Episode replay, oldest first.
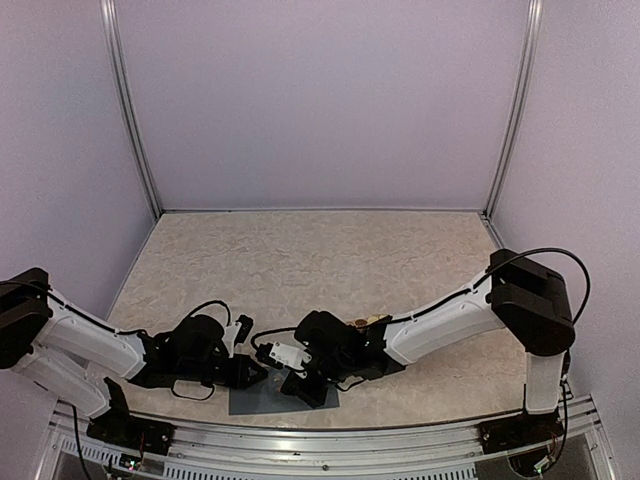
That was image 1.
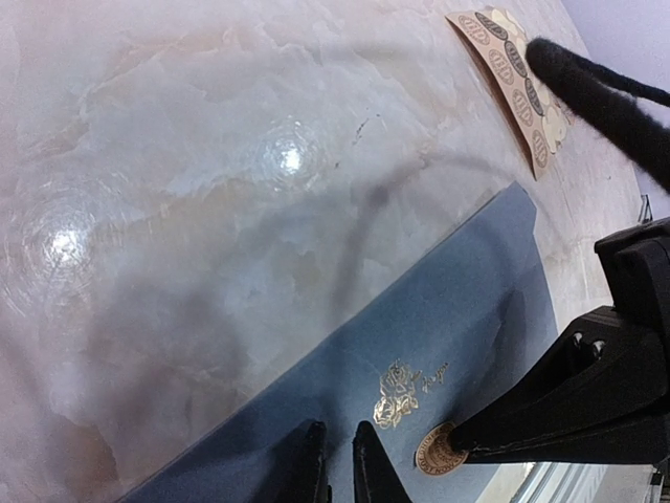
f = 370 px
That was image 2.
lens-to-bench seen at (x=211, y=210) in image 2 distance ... 0.091m
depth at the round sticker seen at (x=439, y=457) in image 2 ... 0.120m
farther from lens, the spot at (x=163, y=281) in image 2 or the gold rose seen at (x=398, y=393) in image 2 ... the gold rose seen at (x=398, y=393) in image 2
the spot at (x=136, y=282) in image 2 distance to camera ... 0.078m
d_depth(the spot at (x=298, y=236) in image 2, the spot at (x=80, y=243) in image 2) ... 0.033m
